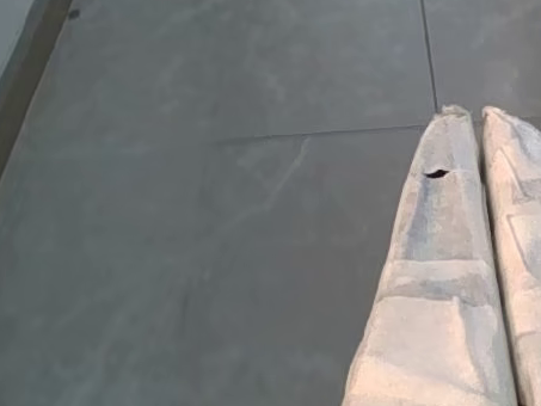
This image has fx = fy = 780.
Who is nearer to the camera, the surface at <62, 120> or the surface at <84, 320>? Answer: the surface at <84, 320>
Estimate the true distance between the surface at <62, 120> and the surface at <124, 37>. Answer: 192 mm
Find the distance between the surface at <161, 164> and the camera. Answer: 1083 mm
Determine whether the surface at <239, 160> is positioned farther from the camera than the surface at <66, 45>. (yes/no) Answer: no
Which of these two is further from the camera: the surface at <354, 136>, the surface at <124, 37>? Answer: the surface at <124, 37>
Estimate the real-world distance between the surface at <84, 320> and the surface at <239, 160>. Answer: 284 mm
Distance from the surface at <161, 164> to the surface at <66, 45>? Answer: 329 mm
